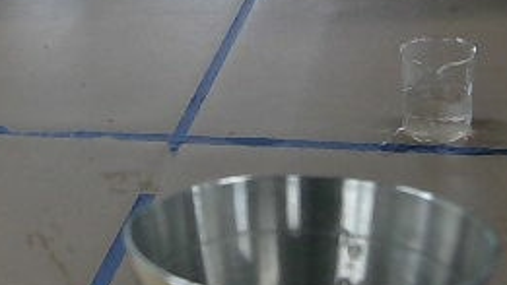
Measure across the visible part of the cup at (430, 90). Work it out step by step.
Actual span ≈ 4.5 cm
Edges: (403, 90), (471, 90)
Span in the image = 471 − 403 = 68 px
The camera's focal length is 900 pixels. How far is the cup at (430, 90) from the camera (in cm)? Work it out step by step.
Depth = focal length × actual span ÷ span in the image = 900 × 4.5 ÷ 68 = 59.6 cm
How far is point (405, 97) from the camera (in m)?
0.623
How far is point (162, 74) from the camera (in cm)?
74.2
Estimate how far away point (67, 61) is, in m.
0.781
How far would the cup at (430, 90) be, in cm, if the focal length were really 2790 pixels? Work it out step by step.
Depth = focal length × actual span ÷ span in the image = 2790 × 4.5 ÷ 68 = 184.6 cm
